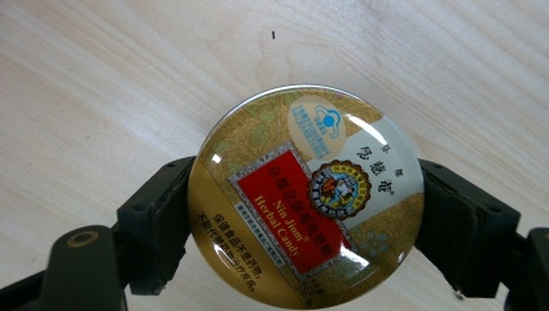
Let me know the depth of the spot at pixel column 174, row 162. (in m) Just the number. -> 0.091
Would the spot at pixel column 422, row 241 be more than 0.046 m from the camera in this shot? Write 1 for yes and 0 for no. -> 1
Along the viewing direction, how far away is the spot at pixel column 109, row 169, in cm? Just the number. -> 13.2
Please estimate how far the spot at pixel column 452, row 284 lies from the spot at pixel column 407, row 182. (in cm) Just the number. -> 2.7
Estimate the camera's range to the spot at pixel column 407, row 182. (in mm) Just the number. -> 68
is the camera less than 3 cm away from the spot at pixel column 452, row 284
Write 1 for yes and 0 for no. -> 0
